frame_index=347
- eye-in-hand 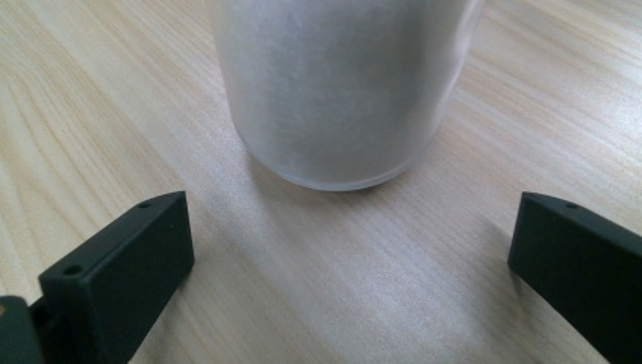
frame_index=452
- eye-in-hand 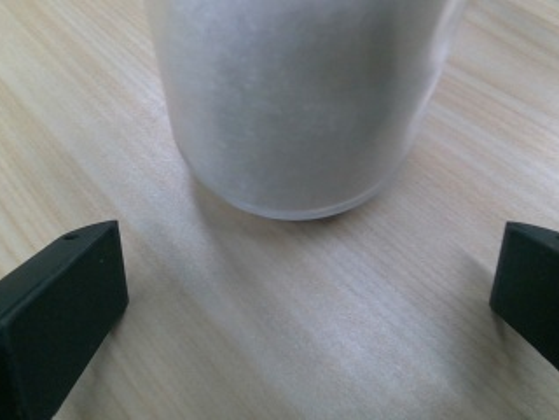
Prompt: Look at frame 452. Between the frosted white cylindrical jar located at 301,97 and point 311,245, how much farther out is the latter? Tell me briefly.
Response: Approximately 4.8 centimeters.

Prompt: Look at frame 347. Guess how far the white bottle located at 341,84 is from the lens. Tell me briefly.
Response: Maybe 9.1 centimeters.

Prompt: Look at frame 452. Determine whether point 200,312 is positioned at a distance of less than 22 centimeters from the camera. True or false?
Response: true

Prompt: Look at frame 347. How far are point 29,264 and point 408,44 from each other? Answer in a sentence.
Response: I get 15.8 centimeters.

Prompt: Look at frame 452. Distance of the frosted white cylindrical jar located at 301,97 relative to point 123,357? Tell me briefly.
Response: About 9.7 centimeters apart.

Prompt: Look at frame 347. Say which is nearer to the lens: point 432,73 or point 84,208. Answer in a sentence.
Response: The closer one is point 432,73.

